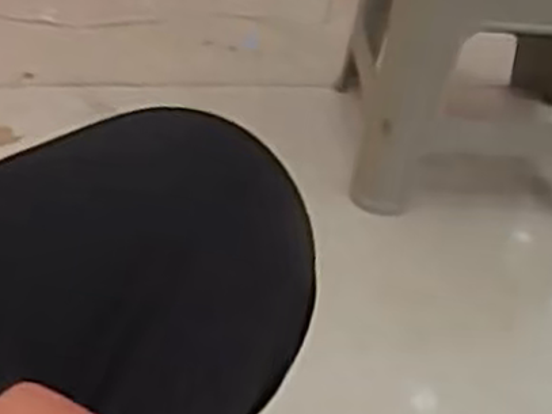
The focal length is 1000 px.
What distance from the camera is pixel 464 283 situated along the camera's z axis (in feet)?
3.643

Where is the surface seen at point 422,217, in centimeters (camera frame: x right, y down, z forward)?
(17.3, 1.3, 118.1)

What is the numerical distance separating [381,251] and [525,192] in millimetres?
230

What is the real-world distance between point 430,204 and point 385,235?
0.277 ft

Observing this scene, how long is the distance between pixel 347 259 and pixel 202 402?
0.684m

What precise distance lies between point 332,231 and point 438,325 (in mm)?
165

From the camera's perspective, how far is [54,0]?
149.7 centimetres

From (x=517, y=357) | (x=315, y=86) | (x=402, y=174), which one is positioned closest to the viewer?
(x=517, y=357)

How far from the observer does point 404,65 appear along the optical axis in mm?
1183

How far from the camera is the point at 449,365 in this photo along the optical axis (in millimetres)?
971

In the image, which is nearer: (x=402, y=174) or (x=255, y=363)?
(x=255, y=363)

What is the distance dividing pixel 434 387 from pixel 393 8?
45.6cm

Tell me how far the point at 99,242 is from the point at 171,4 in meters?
1.157

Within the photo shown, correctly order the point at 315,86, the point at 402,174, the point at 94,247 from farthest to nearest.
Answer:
the point at 315,86
the point at 402,174
the point at 94,247

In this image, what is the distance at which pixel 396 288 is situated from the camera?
3.577 feet

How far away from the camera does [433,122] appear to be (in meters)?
1.175

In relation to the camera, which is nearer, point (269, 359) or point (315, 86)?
point (269, 359)

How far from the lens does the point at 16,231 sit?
16.51 inches

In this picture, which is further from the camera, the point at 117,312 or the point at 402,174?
the point at 402,174

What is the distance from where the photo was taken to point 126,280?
419mm

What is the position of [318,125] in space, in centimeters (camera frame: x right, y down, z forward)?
(5.5, -10.7, 130.8)

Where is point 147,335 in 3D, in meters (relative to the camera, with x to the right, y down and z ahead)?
(-0.054, 0.054, 0.422)

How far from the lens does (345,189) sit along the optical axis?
118.5 cm
